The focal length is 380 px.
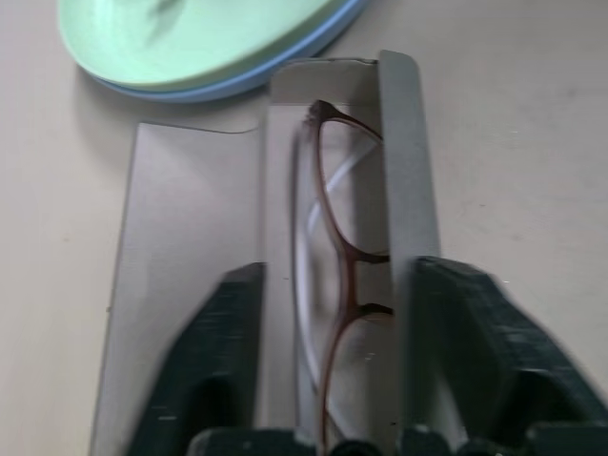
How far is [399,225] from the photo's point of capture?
0.377 feet

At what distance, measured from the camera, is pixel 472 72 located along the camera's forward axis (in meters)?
0.149

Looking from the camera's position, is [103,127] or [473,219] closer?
[473,219]

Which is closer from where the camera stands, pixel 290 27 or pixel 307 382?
pixel 307 382

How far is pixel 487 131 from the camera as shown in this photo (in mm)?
141

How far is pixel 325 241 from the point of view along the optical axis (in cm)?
13.6

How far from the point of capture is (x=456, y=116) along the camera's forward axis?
145mm

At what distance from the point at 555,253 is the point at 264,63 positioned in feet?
0.428

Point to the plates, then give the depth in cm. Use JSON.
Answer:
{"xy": [203, 47], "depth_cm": 18.0}

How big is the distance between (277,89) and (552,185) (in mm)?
109

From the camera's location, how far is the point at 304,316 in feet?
0.418

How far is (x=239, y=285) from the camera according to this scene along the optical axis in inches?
3.29

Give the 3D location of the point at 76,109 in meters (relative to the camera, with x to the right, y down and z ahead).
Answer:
(-0.134, -0.070, 0.220)

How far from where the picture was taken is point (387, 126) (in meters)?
0.126

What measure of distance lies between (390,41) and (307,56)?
0.038 m

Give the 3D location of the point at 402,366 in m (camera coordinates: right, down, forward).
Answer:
(0.026, 0.037, 0.099)

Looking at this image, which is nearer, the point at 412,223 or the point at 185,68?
the point at 412,223

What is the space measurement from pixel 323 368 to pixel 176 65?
0.151m
